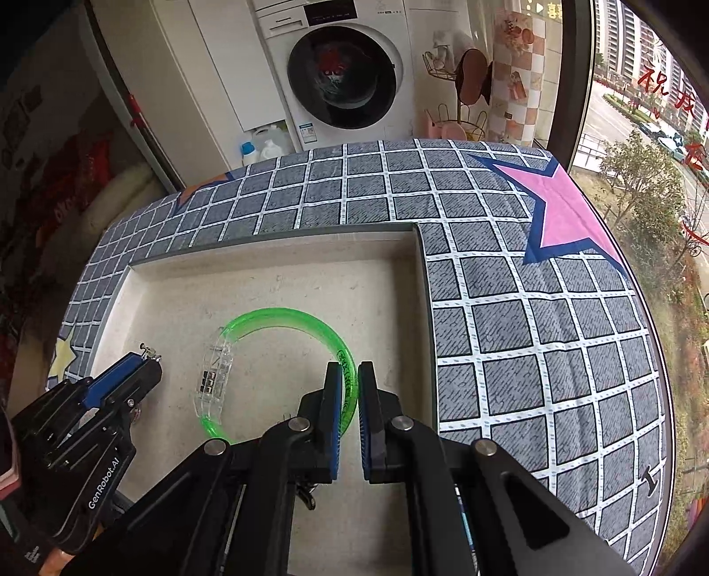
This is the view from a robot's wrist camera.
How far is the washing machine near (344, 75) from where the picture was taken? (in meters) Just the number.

0.816

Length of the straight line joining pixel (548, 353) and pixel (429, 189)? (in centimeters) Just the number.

17.9

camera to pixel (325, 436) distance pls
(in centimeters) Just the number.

7.5

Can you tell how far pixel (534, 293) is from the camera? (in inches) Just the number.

6.4

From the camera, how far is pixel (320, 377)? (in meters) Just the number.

0.163

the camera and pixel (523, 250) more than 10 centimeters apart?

Yes

